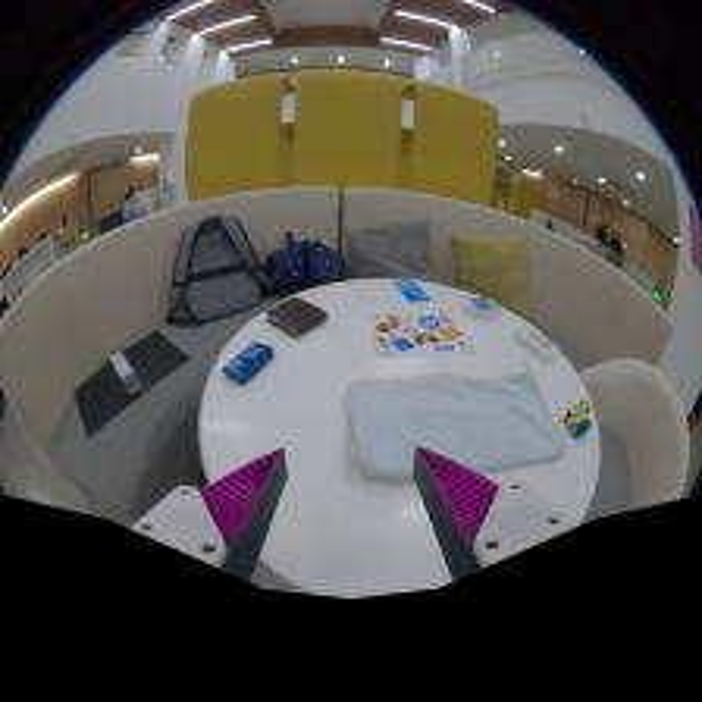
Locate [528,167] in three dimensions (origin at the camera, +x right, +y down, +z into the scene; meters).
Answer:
(5.498, -5.674, 5.615)

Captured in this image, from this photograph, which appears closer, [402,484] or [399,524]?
[399,524]

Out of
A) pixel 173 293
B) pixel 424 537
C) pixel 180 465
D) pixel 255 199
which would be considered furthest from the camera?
pixel 255 199

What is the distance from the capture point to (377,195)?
1.225m

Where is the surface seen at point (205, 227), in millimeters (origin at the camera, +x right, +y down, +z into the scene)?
(-638, -536, 986)

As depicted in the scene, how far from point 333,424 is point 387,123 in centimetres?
147.3

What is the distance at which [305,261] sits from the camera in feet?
3.894

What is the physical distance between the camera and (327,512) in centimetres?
29.3

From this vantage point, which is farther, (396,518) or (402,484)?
(402,484)

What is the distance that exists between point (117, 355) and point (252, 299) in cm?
65.0

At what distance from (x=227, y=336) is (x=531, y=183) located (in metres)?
9.739

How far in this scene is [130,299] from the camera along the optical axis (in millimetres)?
865

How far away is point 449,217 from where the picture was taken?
1.234 metres

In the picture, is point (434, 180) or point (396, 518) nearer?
point (396, 518)

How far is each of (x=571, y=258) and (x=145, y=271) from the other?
1.978 m

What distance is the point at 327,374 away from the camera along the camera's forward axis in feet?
1.602

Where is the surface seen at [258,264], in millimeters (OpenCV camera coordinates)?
(-404, -371, 1108)

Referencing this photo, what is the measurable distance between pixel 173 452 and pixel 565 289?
5.617 feet

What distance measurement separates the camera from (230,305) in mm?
1056

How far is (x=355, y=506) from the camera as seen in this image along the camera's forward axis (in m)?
0.303

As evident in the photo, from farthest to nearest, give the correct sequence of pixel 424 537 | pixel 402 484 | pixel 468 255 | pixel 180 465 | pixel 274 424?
pixel 468 255 → pixel 180 465 → pixel 274 424 → pixel 402 484 → pixel 424 537

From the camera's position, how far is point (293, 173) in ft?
3.959

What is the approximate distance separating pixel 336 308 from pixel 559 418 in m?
0.566
